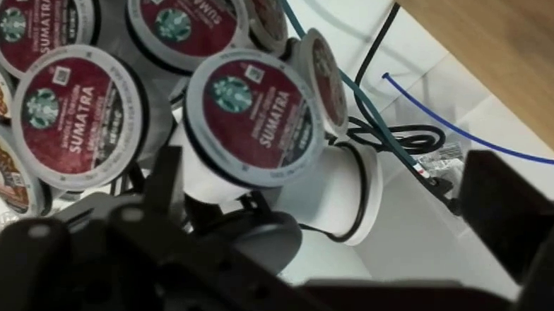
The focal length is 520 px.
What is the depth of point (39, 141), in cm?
18.1
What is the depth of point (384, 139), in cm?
78.5
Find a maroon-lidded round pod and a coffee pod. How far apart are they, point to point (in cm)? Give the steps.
Maroon-lidded round pod: pixel (44, 10), depth: about 20.9 cm
Coffee pod: pixel (249, 135), depth: about 16.6 cm
Gap in the image plane: about 9.4 cm
Depth gap = 20.9 - 16.6 = 4.3 cm
Straight-line distance = sqrt(gap in the image plane^2 + depth gap^2) = sqrt(9.4^2 + 4.3^2) = 10.3 cm
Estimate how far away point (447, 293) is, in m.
0.10
